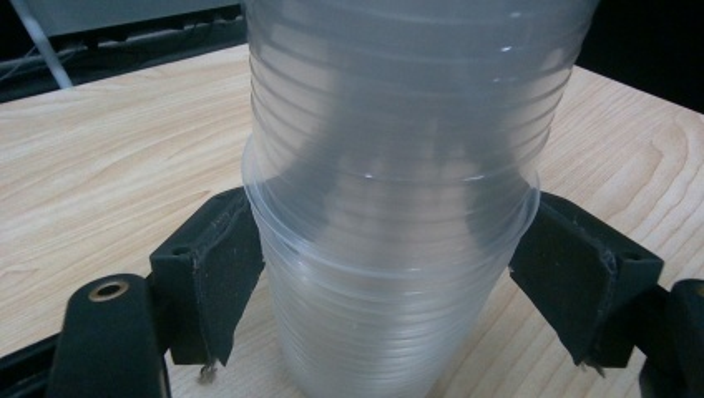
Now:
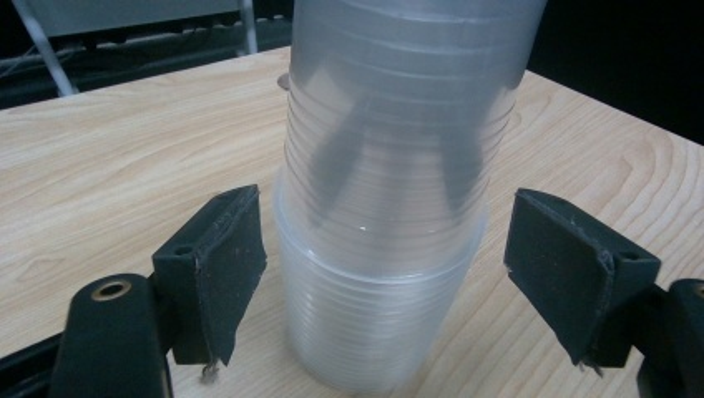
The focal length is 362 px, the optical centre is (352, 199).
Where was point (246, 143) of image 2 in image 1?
[240, 137]
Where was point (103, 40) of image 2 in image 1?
[105, 39]
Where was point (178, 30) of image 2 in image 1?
[180, 27]
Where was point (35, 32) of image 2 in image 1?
[34, 31]
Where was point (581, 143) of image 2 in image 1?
[604, 128]
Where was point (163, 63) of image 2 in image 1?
[164, 60]
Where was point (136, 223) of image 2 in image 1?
[119, 227]
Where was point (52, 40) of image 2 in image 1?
[52, 40]
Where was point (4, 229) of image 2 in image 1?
out of view
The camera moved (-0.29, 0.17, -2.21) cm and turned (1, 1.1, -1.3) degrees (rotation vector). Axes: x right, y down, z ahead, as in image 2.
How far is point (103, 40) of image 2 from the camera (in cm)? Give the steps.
In image 1: (105, 39)
Lens distortion: small
Corrected for the turn = (105, 39) rotated by (-1, -1.1, 1.3) degrees = (100, 39)
Parallax in x = 100 - 103 = -3 px, too small to triangulate
Depth ≈ 170.5 cm
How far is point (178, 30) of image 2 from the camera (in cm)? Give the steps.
In image 1: (180, 27)
Lens distortion: small
Corrected for the turn = (180, 27) rotated by (-1, -1.1, 1.3) degrees = (177, 29)
Parallax in x = 177 - 178 = -1 px, too small to triangulate
Depth ≈ 186.6 cm
